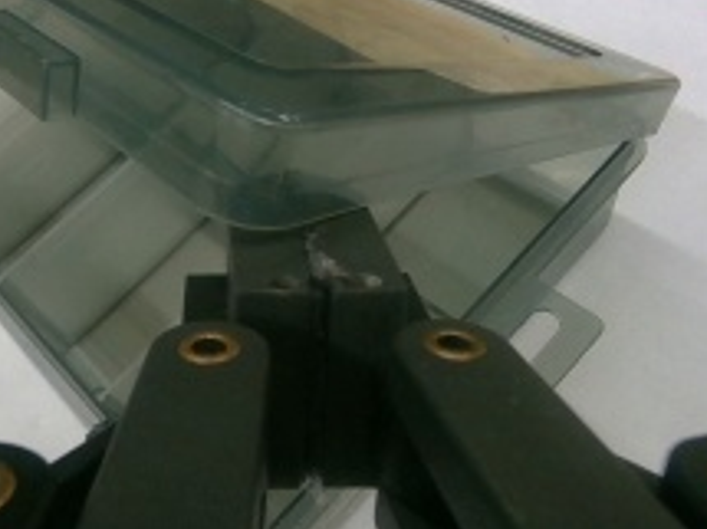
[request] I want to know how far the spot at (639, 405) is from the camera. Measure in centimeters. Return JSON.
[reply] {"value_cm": 18.1}
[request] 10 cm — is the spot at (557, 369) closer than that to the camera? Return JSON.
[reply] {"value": false}
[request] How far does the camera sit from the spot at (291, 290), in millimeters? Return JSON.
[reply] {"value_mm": 84}
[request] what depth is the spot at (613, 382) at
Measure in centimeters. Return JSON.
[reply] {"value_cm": 18.4}
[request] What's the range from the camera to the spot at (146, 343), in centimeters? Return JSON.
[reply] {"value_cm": 20.4}
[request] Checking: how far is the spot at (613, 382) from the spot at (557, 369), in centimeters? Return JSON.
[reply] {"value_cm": 3.9}
